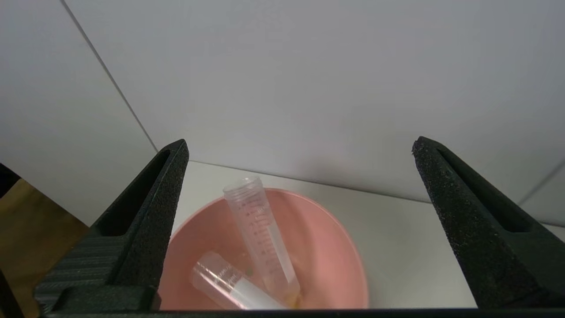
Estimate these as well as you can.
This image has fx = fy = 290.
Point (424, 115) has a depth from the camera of 222 mm.
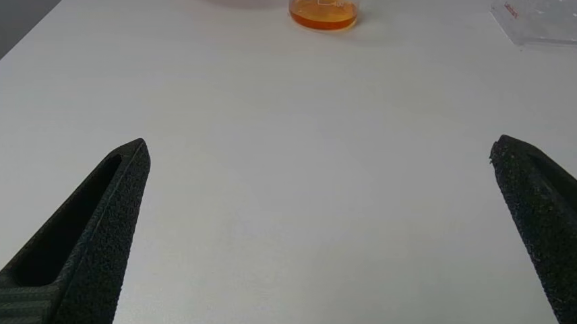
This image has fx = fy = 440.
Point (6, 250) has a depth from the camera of 245 mm.
